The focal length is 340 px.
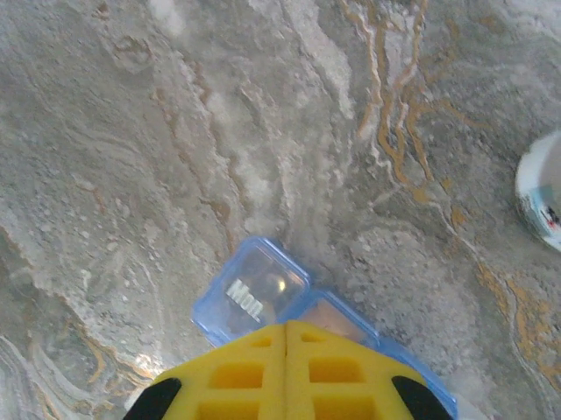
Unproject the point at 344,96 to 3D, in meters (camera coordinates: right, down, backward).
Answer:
(0.025, -0.045, -0.136)

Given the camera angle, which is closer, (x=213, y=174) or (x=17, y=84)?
(x=213, y=174)

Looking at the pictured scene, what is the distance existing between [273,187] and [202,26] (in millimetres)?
81

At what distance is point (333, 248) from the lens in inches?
5.26

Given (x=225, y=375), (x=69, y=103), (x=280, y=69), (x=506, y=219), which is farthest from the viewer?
(x=69, y=103)

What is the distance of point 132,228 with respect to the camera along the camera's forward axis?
154mm

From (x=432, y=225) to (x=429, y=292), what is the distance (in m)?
0.025

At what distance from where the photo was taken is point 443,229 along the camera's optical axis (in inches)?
4.92

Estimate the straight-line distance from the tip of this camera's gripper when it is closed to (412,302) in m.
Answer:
0.057

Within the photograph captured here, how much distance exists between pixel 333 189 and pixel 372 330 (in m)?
0.055

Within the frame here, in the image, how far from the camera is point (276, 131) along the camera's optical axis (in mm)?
142

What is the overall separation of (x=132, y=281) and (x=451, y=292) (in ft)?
0.431

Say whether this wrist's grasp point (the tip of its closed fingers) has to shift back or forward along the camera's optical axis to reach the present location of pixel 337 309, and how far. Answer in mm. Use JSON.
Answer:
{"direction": "forward", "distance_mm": 36}

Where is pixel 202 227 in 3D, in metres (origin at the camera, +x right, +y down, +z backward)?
(-0.034, 0.007, -0.146)

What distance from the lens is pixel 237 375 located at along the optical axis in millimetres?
72

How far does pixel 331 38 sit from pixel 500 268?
0.358 feet

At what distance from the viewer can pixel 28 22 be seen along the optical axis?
17.5 cm

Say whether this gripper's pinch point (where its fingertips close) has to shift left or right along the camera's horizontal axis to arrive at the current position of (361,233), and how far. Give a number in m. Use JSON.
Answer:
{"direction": "right", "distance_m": 0.030}

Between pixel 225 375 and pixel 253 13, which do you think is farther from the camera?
pixel 253 13

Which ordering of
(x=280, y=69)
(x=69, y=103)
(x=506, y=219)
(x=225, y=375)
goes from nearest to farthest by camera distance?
1. (x=225, y=375)
2. (x=506, y=219)
3. (x=280, y=69)
4. (x=69, y=103)

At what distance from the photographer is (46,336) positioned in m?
0.160

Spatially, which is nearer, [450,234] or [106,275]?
[450,234]

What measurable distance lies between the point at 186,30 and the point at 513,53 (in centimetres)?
13.3

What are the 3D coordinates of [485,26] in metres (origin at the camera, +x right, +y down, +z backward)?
(0.076, -0.069, -0.126)

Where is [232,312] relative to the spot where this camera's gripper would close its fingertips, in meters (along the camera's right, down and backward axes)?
(-0.018, 0.000, -0.023)

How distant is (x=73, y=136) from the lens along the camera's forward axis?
0.164 metres

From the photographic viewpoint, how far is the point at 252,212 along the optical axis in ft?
0.465
